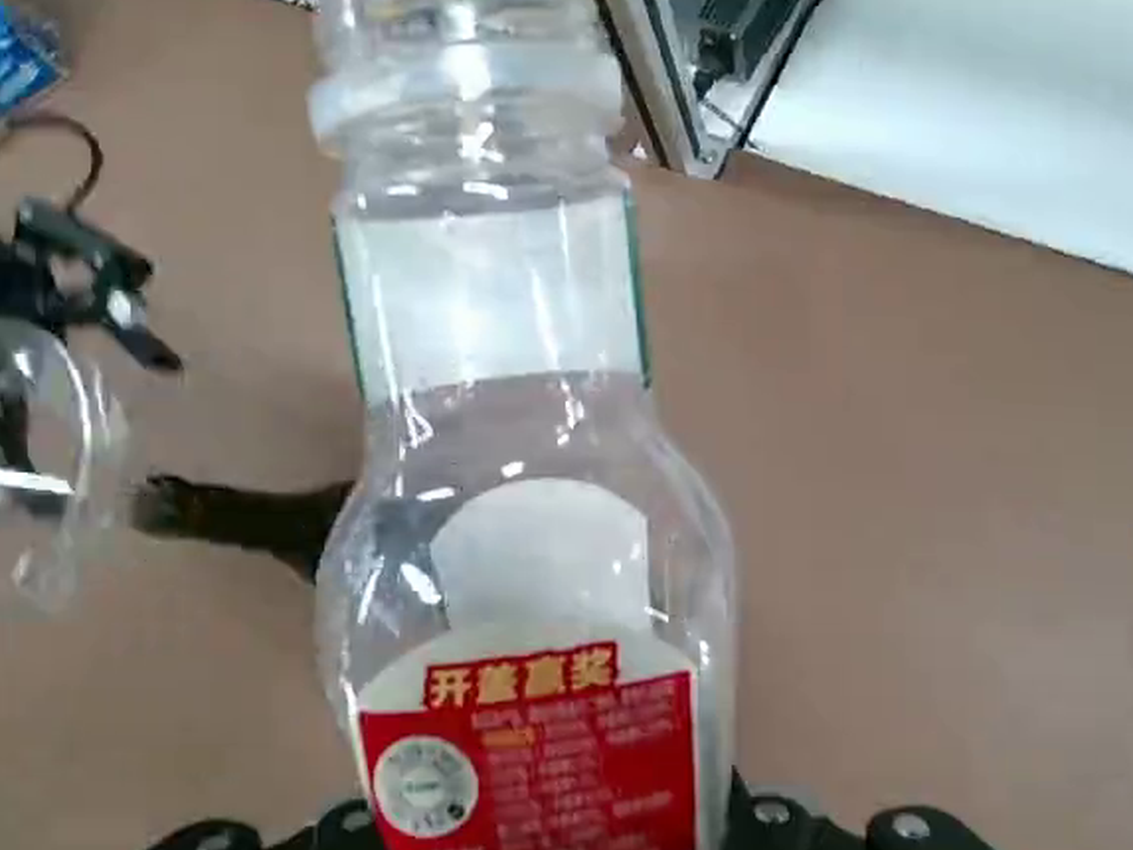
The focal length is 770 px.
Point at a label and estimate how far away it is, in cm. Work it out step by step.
Location: (538, 779)
Opposite edges: (372, 802), (693, 757)
Size in the image = √((693 - 372)² + (802 - 757)²) = 324 px
Real size ≈ 3.8 cm
Distance from the camera = focal length · real size / size in the image = 770 · 3.8 / 324 = 9.0 cm
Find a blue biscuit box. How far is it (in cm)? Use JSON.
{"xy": [24, 64], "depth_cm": 85.1}
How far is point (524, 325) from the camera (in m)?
0.10
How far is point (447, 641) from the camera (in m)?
0.09
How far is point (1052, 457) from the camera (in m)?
0.52
